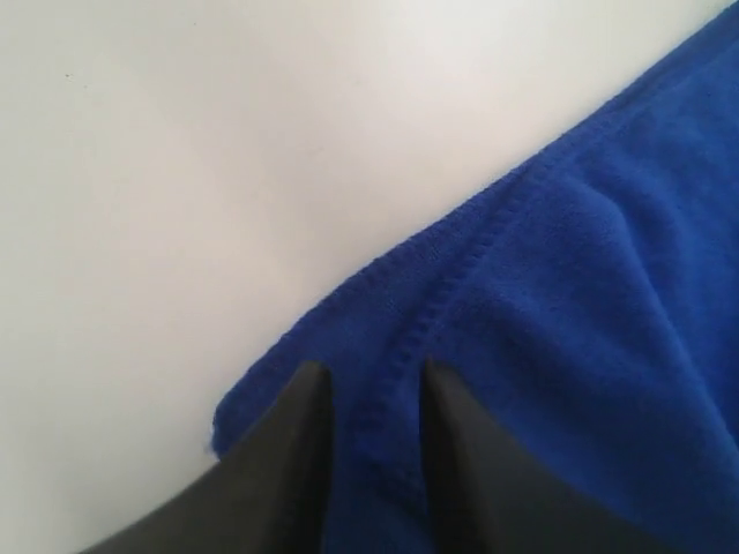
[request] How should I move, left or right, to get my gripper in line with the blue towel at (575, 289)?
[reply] right
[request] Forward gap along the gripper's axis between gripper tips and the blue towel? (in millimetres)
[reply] ~44 millimetres
